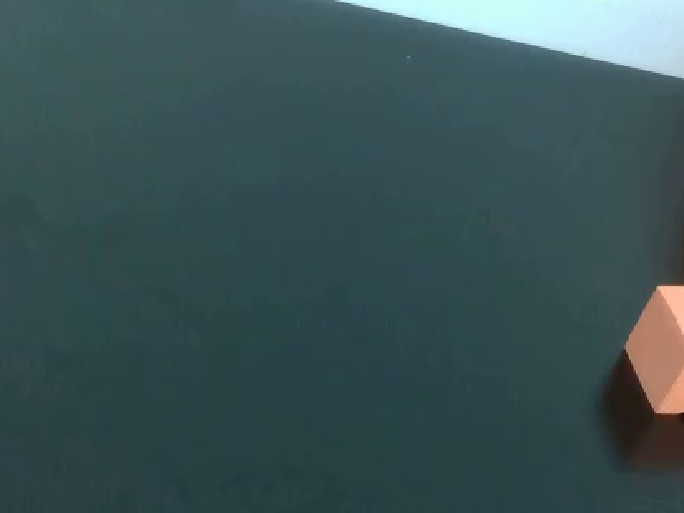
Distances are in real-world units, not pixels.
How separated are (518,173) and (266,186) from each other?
138 millimetres

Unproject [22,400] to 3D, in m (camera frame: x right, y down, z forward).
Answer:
(-0.107, 0.048, 0.345)

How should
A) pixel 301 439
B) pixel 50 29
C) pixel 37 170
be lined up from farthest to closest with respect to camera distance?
pixel 50 29 → pixel 37 170 → pixel 301 439

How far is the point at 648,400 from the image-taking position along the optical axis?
40.5 cm

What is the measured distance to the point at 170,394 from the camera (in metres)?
0.359

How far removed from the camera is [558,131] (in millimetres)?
561

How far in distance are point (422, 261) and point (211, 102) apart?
0.144m

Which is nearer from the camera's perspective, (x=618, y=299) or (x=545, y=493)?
(x=545, y=493)

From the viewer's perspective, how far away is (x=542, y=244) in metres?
0.474

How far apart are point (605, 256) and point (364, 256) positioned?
123 millimetres

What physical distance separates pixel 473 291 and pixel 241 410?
0.128 m

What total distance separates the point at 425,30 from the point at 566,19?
9.3 cm

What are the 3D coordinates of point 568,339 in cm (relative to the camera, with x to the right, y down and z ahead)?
(9.7, 3.6, 42.5)

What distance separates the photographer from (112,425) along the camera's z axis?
1.127 ft

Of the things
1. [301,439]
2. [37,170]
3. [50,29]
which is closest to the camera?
[301,439]

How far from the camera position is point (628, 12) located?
2.074 ft

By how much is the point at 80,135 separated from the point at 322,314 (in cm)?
14.8

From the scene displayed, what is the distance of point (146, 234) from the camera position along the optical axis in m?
0.422

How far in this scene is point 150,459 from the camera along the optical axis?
336 millimetres

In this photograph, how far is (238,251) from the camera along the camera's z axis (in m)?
0.425

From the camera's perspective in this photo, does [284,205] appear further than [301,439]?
Yes

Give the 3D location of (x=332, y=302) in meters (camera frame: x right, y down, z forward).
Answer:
(-0.004, 0.019, 0.412)

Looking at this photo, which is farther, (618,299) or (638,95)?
(638,95)
